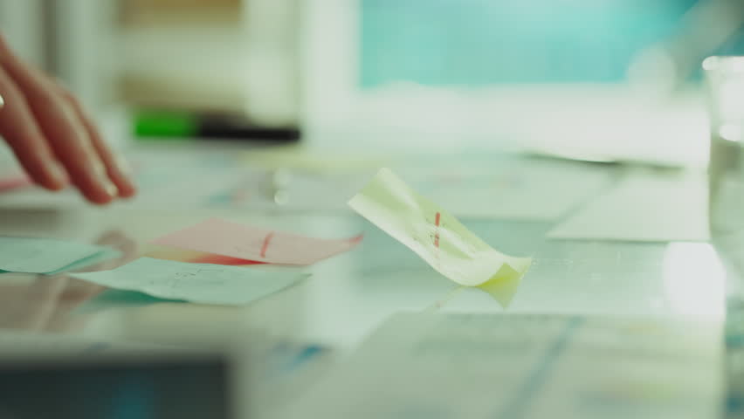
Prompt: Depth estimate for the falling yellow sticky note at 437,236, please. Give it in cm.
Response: 46.1 cm

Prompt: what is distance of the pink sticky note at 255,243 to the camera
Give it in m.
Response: 0.495 m

